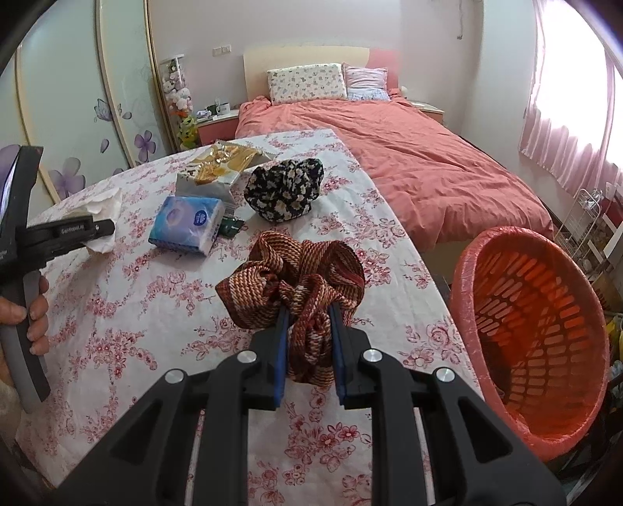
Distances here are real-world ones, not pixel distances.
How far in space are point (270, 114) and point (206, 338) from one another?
1.738 meters

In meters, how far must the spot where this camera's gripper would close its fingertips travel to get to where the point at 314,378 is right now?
0.037

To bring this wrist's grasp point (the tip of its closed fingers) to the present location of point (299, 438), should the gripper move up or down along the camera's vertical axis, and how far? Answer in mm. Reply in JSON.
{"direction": "down", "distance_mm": 66}

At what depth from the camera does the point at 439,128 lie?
4.280ft

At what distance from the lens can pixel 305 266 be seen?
12.4 centimetres

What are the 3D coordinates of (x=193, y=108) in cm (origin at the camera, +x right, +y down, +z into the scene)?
(-116.4, -145.3, 185.3)

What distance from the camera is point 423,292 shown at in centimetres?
16.8

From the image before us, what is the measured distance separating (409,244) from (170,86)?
2398mm

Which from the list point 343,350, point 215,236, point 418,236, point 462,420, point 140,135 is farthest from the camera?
point 140,135

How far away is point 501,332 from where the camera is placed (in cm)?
31.1

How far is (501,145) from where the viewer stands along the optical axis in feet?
5.935

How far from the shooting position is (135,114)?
4.238 feet

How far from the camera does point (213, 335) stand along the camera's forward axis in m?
0.151

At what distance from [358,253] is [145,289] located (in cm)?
19.4

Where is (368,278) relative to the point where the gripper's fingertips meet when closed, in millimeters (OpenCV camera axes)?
(44, -18, 51)

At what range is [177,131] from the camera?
1900 millimetres

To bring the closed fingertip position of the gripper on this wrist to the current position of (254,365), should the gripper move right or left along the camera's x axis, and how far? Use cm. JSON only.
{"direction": "left", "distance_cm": 1.9}

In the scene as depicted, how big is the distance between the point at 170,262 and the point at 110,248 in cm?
9.8

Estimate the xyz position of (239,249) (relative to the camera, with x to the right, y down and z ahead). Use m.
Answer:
(-0.063, -0.004, 0.208)

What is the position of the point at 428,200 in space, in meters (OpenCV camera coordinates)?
(0.370, -0.168, 0.669)

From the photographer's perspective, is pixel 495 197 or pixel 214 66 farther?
pixel 214 66

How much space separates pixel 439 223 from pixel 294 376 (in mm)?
671

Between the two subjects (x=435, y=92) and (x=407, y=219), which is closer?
(x=407, y=219)

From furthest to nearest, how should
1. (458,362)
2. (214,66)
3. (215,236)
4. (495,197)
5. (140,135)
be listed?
(214,66) → (140,135) → (495,197) → (215,236) → (458,362)

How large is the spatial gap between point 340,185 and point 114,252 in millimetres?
287

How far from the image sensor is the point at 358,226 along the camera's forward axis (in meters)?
0.224

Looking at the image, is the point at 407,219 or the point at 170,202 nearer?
the point at 170,202
